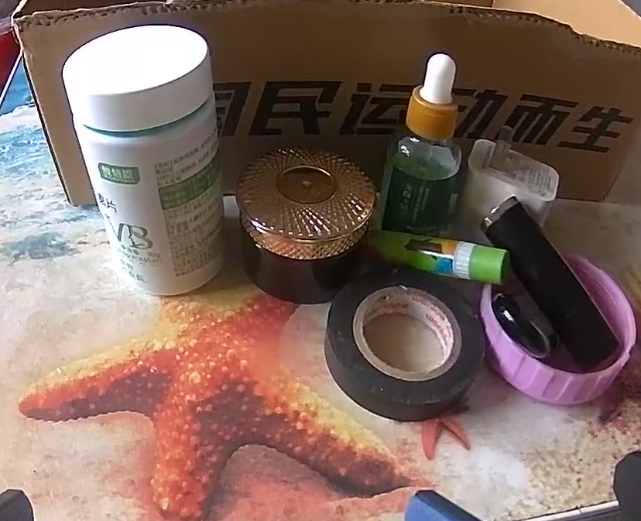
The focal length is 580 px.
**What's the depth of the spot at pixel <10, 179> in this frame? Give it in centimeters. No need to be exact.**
30 centimeters.

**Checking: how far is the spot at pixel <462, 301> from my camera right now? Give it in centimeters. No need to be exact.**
25 centimeters.

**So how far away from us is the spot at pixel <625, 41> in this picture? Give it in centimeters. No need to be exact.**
28 centimeters.

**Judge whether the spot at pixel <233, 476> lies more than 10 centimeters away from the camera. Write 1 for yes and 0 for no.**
1

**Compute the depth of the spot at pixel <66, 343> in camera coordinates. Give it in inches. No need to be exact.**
9 inches.

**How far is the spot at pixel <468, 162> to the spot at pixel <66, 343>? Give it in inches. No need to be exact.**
8 inches.

